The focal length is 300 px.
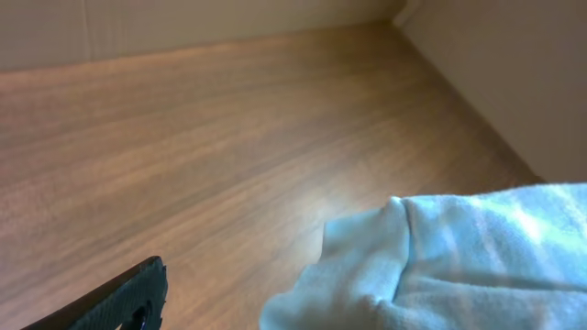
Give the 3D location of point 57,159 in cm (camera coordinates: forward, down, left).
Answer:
(29.7, -0.6, 23.9)

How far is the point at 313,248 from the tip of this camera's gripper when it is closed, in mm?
281

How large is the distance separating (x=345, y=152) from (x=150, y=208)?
293 millimetres

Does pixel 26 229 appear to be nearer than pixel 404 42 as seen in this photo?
Yes

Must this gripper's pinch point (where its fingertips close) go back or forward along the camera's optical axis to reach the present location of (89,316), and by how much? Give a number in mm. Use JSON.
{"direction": "back", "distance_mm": 34}

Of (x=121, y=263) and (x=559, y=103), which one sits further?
(x=559, y=103)

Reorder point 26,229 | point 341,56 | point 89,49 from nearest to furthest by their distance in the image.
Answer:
point 26,229, point 89,49, point 341,56

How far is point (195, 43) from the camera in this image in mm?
457

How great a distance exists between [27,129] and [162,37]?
0.20 m

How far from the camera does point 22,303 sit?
0.23m

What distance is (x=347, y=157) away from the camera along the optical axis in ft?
1.55

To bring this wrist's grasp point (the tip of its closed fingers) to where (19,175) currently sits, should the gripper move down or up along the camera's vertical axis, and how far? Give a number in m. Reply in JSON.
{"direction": "up", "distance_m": 0.025}

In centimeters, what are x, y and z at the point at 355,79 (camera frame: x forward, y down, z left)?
(59.6, -17.4, -12.3)

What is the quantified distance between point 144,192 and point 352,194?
0.901 feet

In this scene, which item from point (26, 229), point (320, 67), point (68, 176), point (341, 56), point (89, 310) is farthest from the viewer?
point (341, 56)

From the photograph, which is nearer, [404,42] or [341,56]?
[341,56]

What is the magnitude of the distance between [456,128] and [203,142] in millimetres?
563

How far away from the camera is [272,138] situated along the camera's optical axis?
0.43 meters

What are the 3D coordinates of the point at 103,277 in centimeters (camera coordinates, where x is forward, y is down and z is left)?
(26.4, 10.0, 17.1)

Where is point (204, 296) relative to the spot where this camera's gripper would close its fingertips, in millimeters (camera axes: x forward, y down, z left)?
(196, 95, 86)

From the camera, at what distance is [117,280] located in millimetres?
74

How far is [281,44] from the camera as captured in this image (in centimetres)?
55.2

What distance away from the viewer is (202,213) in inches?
13.06

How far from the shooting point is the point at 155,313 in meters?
0.09

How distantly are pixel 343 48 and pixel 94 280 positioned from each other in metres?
0.59

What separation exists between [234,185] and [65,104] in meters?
0.21

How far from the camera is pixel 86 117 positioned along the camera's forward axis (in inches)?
13.03
